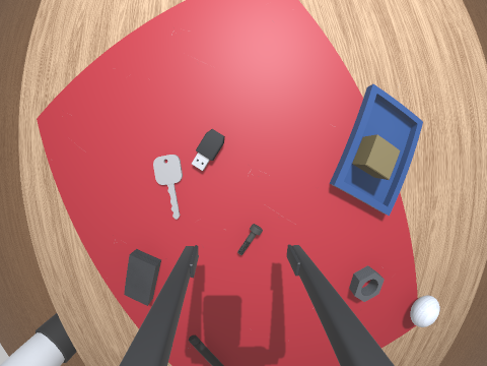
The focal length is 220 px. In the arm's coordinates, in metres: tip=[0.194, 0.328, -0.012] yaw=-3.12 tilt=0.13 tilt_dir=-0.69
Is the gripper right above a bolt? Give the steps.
Bolt: at (250, 238)
Spot straight below the gripper: (245, 225)
Gap right in the picture: about 0.004 m
Gap up in the picture: about -0.009 m
Picture right, in the arm's axes = (cos(yaw), sin(yaw)) = (cos(-3.12), sin(-3.12)) = (-1.000, -0.022)
Picture up, in the arm's axes = (-sin(yaw), cos(yaw)) = (0.022, -1.000)
Move = gap right * picture right + gap up * picture up = 0.004 * (-1.000, -0.022) + (-0.009) * (0.022, -1.000) = (-0.004, 0.009) m
New position = tip + move = (0.194, 0.328) + (-0.004, 0.009) = (0.190, 0.337) m
Distance to move = sqrt((-0.004)^2 + 0.009^2) = 0.010 m
Lined up (within 0.02 m)? 0.010 < 0.02, so yes
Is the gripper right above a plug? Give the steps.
Plug: at (208, 148)
Spot straight below the gripper: (245, 225)
Gap right in the picture: about -0.034 m
Gap up in the picture: about 0.070 m
Picture right, in the arm's axes = (cos(yaw), sin(yaw)) = (cos(-3.12), sin(-3.12)) = (-1.000, -0.022)
Picture up, in the arm's axes = (-sin(yaw), cos(yaw)) = (0.022, -1.000)
Move = gap right * picture right + gap up * picture up = -0.034 * (-1.000, -0.022) + 0.070 * (0.022, -1.000) = (0.036, -0.069) m
New position = tip + move = (0.194, 0.328) + (0.036, -0.069) = (0.230, 0.259) m
Distance to move = sqrt(0.036^2 + (-0.069)^2) = 0.078 m
Lined up (within 0.02 m)? 0.078 >= 0.02, so no
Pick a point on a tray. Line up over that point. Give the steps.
Tray: at (392, 129)
Spot straight below the gripper: (245, 225)
Gap right in the picture: about 0.145 m
Gap up in the picture: about 0.096 m
Picture right, in the arm's axes = (cos(yaw), sin(yaw)) = (cos(-3.12), sin(-3.12)) = (-1.000, -0.022)
Picture up, in the arm's axes = (-sin(yaw), cos(yaw)) = (0.022, -1.000)
Move = gap right * picture right + gap up * picture up = 0.145 * (-1.000, -0.022) + 0.096 * (0.022, -1.000) = (-0.143, -0.099) m
New position = tip + move = (0.194, 0.328) + (-0.143, -0.099) = (0.051, 0.229) m
Distance to move = sqrt((-0.143)^2 + (-0.099)^2) = 0.174 m
Lined up before moving (within 0.02 m)? 0.174 >= 0.02, so no
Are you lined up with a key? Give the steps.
Key: at (168, 177)
Spot straight below the gripper: (245, 225)
Gap right in the picture: about -0.072 m
Gap up in the picture: about 0.044 m
Picture right, in the arm's axes = (cos(yaw), sin(yaw)) = (cos(-3.12), sin(-3.12)) = (-1.000, -0.022)
Picture up, in the arm's axes = (-sin(yaw), cos(yaw)) = (0.022, -1.000)
Move = gap right * picture right + gap up * picture up = -0.072 * (-1.000, -0.022) + 0.044 * (0.022, -1.000) = (0.073, -0.042) m
New position = tip + move = (0.194, 0.328) + (0.073, -0.042) = (0.267, 0.286) m
Distance to move = sqrt(0.073^2 + (-0.042)^2) = 0.084 m
Lined up (within 0.02 m)? 0.084 >= 0.02, so no
